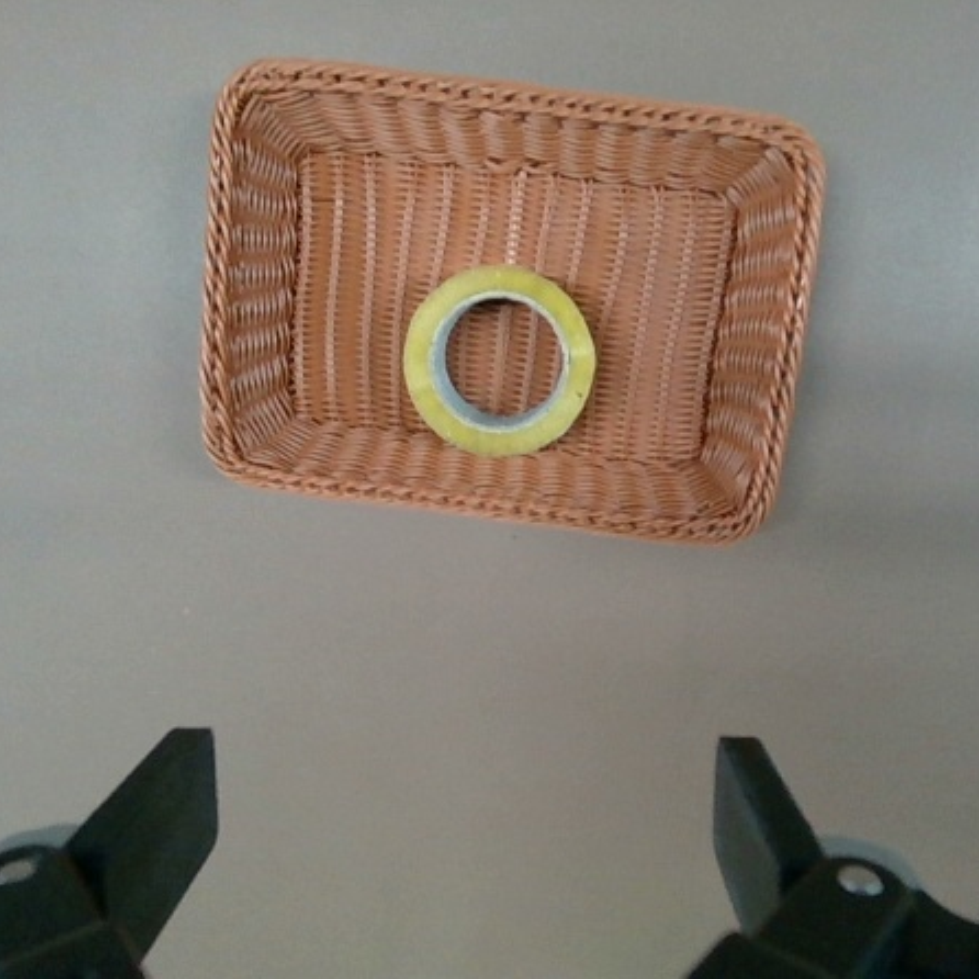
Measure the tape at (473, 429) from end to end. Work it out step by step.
Actual span ≈ 11.1 cm
Opposite edges: (500, 266), (500, 455)
Apparent span = 455 − 266 = 189 px
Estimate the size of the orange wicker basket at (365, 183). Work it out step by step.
Actual span ≈ 35.0 cm
Opposite edges: (206, 265), (801, 337)
Apparent span = √((801 − 206)² + (337 − 265)²) = 599 px
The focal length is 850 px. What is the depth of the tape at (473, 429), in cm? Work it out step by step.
Distance from the camera = focal length × actual span ÷ apparent span = 850 × 11.1 ÷ 189 = 49.9 cm
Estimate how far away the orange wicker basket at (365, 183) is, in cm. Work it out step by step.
Distance from the camera = focal length × actual span ÷ apparent span = 850 × 35.0 ÷ 599 = 49.7 cm
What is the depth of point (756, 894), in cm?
12.4
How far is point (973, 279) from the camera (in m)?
0.534
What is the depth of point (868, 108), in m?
0.518
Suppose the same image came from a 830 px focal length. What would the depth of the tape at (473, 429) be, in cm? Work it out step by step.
Distance from the camera = focal length × actual span ÷ apparent span = 830 × 11.1 ÷ 189 = 48.7 cm
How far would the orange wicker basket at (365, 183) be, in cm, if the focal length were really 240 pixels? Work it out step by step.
Distance from the camera = focal length × actual span ÷ apparent span = 240 × 35.0 ÷ 599 = 14.0 cm
